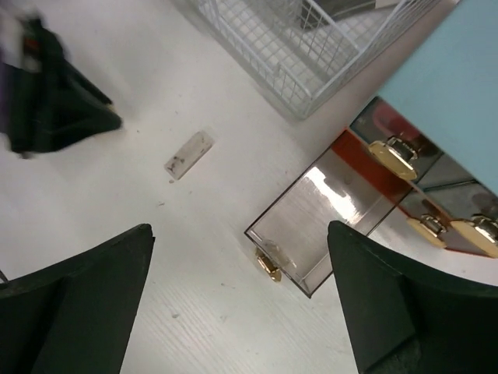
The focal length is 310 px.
### Suppose a cable pulls the dirty white eraser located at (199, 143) and the gold knob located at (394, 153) toward the lens at the same speed. Does the gold knob arrive first?
yes

### In a left-right flipped copy of this picture, which side would the gold knob be on relative to the dirty white eraser, right or left?
left

### If the wrist camera were aimed at the gold knob, which way should it pan to aim at the dirty white eraser, left or right?
left

### Relative to the dirty white eraser, does the gold knob belong to the background or the foreground of the shot?
the foreground

